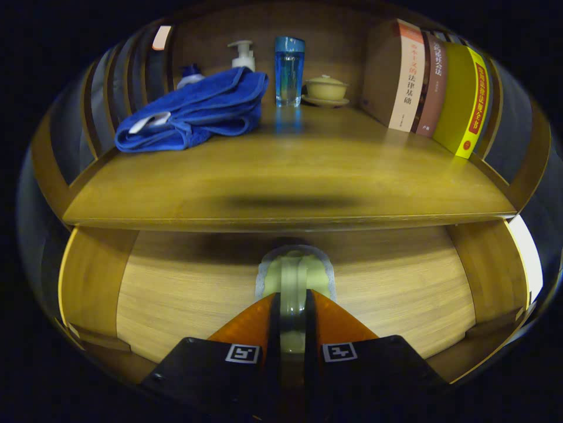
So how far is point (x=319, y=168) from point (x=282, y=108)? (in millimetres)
237 mm

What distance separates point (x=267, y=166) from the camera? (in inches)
5.5 in

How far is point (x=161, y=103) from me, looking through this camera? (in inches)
6.3 in

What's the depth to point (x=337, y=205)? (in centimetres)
10.8 cm

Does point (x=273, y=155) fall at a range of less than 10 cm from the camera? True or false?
false

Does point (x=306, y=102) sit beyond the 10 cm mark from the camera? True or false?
true

